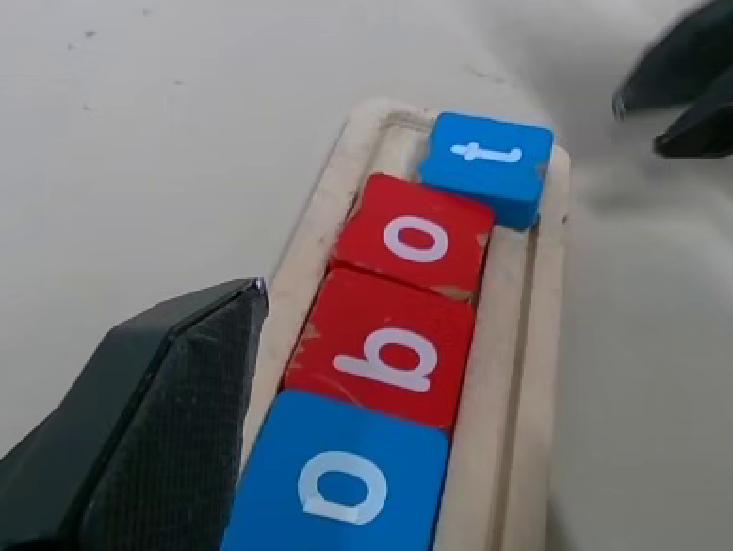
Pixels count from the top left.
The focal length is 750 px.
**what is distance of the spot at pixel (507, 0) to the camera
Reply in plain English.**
27.0 centimetres or so.

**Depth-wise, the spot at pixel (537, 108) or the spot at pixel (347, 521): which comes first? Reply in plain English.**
The spot at pixel (347, 521), it seems.

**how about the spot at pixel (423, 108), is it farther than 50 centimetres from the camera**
No

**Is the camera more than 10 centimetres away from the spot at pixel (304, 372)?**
Yes

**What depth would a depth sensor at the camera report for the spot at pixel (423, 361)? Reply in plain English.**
14.3 centimetres or so.

